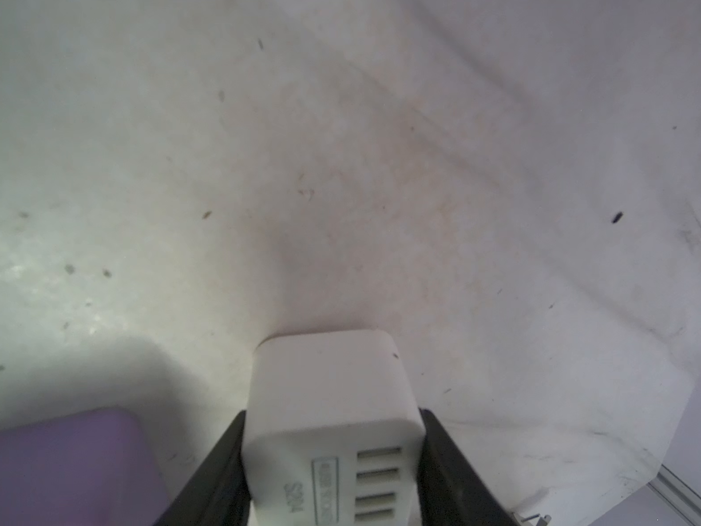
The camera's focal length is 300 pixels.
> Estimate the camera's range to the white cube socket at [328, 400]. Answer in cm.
About 7.9 cm
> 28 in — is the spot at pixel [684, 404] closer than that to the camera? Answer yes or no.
Yes
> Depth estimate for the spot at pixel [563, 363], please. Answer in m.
About 0.185 m
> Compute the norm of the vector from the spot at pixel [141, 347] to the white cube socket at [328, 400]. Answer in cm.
About 5.5 cm
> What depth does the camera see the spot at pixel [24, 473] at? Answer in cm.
About 7.2 cm
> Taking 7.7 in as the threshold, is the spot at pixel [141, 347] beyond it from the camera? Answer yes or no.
No
